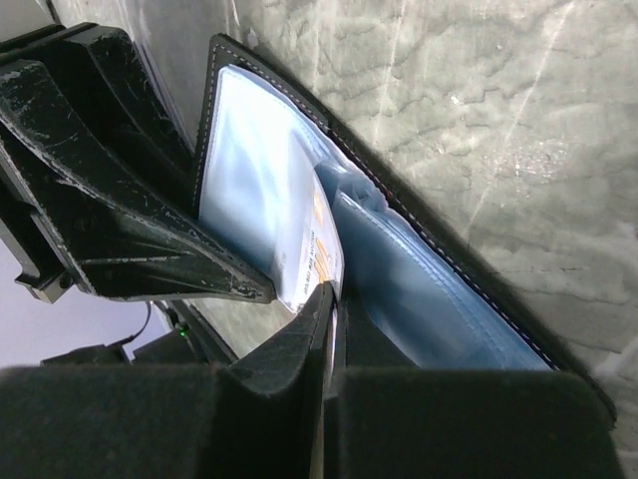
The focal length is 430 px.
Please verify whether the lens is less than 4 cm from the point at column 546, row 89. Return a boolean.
False
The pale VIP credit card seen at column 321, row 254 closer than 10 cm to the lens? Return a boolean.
False
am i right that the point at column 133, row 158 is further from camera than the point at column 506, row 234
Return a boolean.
True
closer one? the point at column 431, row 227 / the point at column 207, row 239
The point at column 431, row 227.
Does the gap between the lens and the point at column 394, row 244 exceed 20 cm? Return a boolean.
False
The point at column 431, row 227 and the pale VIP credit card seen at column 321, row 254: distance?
4.7 cm.
